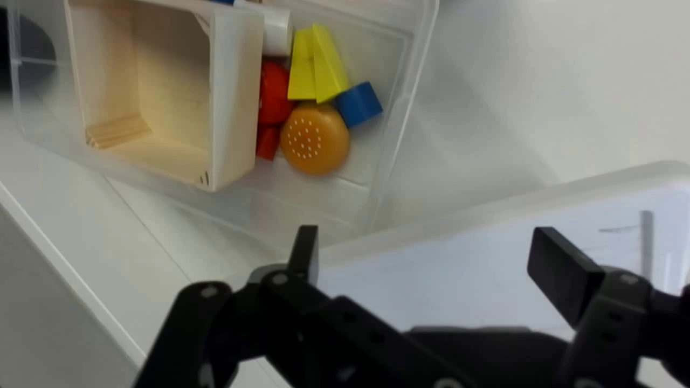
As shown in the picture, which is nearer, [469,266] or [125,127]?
[469,266]

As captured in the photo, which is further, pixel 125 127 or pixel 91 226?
pixel 91 226

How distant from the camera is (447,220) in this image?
25.2 cm

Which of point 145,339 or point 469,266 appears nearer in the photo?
point 469,266

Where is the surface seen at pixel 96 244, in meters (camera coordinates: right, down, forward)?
(-0.267, 0.052, 0.420)

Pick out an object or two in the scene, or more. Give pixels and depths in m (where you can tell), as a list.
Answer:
- wooden box (236,102): 0.314 m
- clear container (399,116)

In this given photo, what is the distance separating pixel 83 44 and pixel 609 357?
0.38m

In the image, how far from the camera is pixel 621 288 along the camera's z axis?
11.1cm

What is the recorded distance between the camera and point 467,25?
326 mm

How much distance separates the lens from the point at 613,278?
0.381 ft

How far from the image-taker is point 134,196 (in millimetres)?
464

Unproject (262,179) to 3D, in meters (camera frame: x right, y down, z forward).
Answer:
(-0.091, -0.017, 0.425)

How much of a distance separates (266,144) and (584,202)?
0.28m

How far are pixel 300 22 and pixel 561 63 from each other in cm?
22.5

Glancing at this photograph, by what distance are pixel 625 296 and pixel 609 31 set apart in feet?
0.89

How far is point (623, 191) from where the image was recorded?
21.1 centimetres

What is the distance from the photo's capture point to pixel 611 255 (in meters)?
0.25

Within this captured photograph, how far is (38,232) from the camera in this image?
0.39 metres
